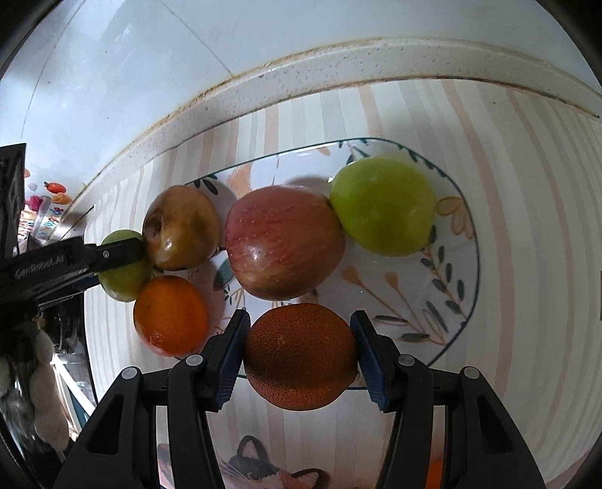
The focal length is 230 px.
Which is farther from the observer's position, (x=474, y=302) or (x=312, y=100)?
(x=312, y=100)

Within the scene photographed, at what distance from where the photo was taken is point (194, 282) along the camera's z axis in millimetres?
195

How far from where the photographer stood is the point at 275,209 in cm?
11.0

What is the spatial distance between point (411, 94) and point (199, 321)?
26.4 cm

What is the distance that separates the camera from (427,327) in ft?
0.389

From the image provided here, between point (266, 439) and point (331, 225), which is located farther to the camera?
point (266, 439)

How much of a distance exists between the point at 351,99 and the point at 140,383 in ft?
0.802

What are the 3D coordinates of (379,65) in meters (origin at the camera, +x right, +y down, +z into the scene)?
(0.074, -0.175, 0.151)

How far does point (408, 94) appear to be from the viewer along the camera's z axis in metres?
0.156

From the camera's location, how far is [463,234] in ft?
0.363

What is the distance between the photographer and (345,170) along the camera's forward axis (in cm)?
11.8

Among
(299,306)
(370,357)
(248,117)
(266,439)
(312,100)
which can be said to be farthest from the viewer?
(248,117)

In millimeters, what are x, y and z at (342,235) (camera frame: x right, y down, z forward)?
(24, -11, 123)

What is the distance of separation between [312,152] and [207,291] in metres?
0.141

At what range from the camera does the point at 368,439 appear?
0.430ft

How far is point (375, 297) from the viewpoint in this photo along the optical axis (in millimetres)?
141

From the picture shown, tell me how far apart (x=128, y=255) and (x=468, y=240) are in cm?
22.8

